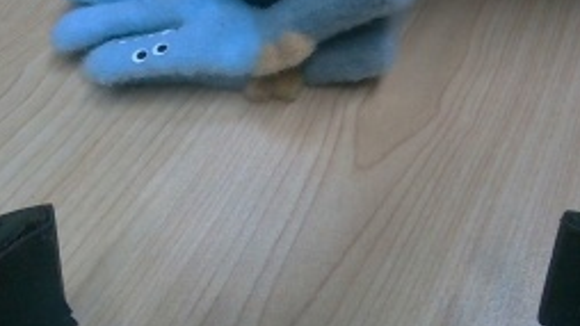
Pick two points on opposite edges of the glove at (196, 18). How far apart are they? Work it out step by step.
Real size: about 11.7 cm
Edge pixels: (60, 18), (400, 18)
Size in pixels = 400 - 60 = 340 px
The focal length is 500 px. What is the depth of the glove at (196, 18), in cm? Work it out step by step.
Depth = focal length * real size / size in pixels = 500 * 11.7 / 340 = 17.2 cm
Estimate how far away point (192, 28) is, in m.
0.163
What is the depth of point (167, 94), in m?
0.169
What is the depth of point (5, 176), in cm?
15.4
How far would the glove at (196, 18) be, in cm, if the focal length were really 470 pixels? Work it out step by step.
Depth = focal length * real size / size in pixels = 470 * 11.7 / 340 = 16.2 cm
